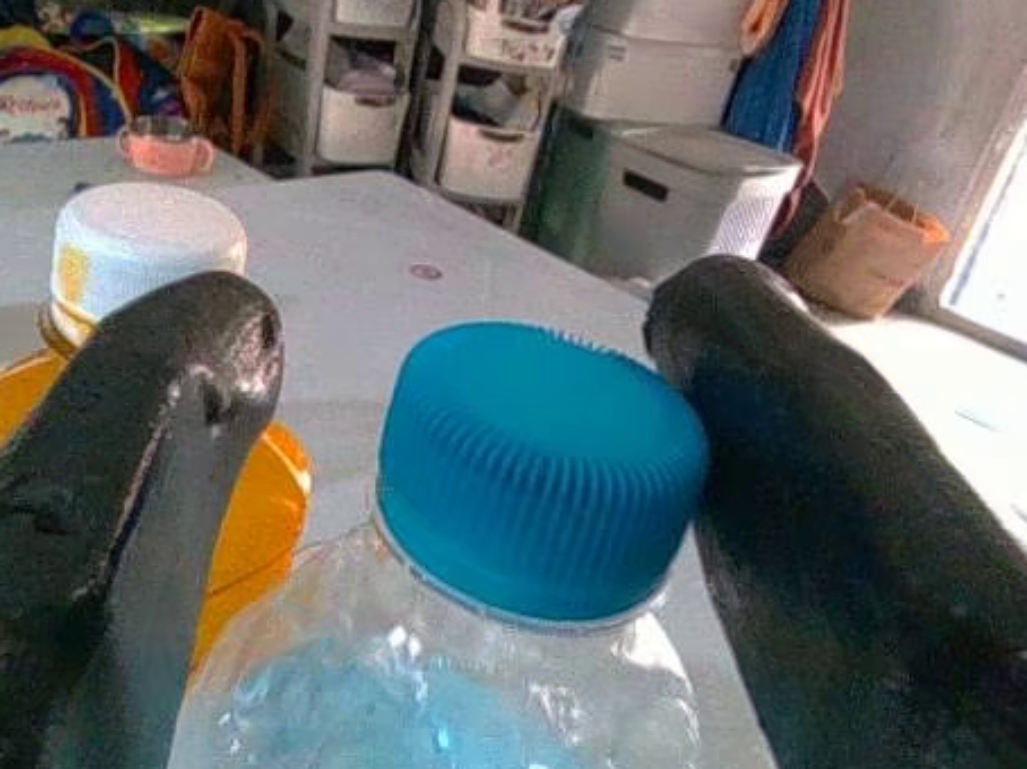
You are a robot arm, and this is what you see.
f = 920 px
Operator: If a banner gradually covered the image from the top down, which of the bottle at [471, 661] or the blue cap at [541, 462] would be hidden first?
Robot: The blue cap.
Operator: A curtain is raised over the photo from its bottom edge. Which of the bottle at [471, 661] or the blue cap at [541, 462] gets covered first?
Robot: The bottle.
